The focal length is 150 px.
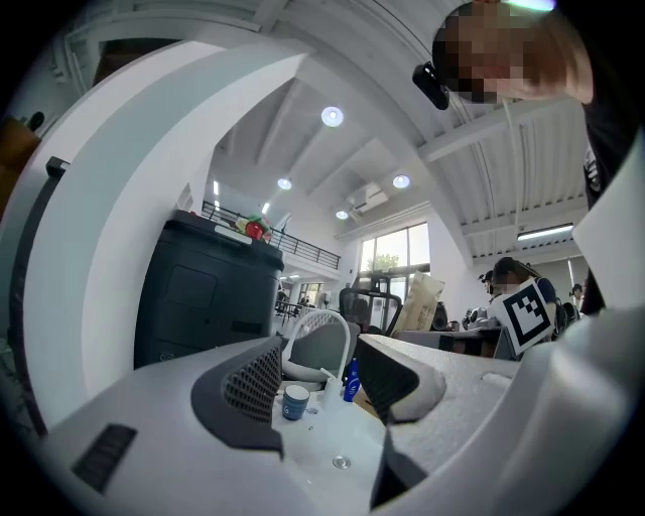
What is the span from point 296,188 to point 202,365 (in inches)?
274.89

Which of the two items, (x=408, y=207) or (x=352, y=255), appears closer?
(x=408, y=207)

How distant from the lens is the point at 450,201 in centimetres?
174.0

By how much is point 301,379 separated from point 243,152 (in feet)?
22.98

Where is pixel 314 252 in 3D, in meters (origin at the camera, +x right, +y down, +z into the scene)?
(-0.333, -0.301, 6.944)

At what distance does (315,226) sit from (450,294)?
579.1 centimetres

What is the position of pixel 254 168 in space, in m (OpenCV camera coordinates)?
(-2.707, -3.618, 5.277)

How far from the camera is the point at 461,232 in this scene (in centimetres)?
217.0

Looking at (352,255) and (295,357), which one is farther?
(352,255)

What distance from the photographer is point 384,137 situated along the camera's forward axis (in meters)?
1.14

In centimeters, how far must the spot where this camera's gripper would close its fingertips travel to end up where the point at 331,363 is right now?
75.9

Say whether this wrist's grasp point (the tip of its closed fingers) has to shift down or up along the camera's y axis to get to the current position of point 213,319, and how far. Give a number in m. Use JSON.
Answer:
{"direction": "down", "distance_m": 0.151}

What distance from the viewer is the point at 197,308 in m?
0.40

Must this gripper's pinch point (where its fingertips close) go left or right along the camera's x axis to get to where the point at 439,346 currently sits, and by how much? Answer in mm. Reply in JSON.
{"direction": "right", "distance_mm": 121}

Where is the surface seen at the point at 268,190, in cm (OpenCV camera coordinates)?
(-220.4, -280.7, 576.8)

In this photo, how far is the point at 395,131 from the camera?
41.44 inches

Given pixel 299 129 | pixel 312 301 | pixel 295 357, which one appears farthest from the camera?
pixel 312 301

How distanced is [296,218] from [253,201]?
1.95 meters

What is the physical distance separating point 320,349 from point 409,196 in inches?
227.85

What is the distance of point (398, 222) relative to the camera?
552.8 centimetres

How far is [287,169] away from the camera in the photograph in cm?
555.0

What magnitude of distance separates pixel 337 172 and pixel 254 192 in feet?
10.95

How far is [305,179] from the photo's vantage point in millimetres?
5788

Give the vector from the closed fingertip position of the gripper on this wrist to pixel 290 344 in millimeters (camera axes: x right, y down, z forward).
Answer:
(-104, 206, 313)

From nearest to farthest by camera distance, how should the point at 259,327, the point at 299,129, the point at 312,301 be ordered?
the point at 259,327
the point at 299,129
the point at 312,301

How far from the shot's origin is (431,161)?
1.35 m

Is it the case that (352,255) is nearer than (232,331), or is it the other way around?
(232,331)
